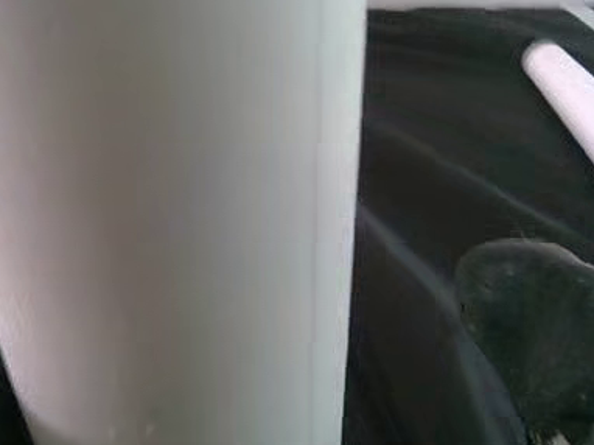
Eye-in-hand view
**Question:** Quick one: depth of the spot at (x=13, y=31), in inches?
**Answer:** About 1.7 in.

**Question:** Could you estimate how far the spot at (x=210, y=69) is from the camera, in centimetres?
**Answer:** About 4.6 cm.

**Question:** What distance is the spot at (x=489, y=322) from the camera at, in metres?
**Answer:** About 0.084 m.

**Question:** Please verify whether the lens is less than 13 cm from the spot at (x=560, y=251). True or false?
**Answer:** True.

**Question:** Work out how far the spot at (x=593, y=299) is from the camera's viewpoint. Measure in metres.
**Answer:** About 0.075 m.

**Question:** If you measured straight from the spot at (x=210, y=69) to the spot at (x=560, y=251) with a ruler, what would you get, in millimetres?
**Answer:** About 59 mm.

